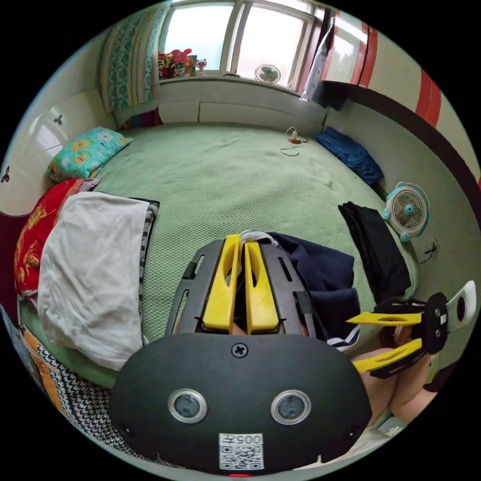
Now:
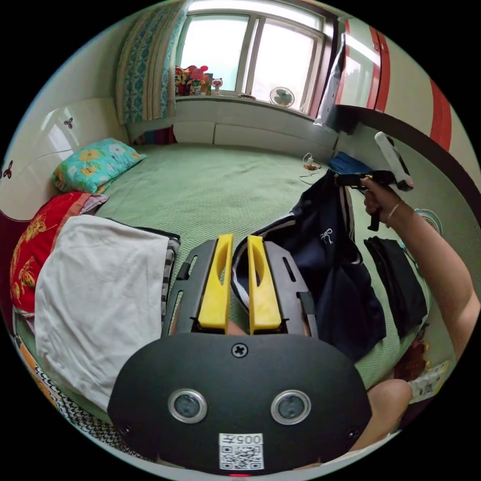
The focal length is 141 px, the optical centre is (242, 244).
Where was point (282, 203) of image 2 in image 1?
[256, 172]
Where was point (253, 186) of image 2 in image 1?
[230, 158]
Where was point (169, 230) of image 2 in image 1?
[150, 198]
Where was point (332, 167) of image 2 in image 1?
[320, 142]
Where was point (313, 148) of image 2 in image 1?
[301, 123]
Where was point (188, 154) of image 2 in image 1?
[172, 133]
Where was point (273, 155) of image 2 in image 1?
[257, 130]
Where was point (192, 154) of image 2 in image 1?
[176, 133]
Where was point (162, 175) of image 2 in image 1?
[147, 154]
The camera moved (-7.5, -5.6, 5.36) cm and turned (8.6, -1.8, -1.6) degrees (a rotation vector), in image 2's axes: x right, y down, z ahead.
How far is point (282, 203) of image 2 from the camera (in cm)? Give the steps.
Match in image 1: (256, 172)
Lens distortion: too large to triangulate
Estimated depth: about 54.1 cm
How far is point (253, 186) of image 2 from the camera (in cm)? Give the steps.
Match in image 1: (230, 158)
Lens distortion: too large to triangulate
Estimated depth: about 60.8 cm
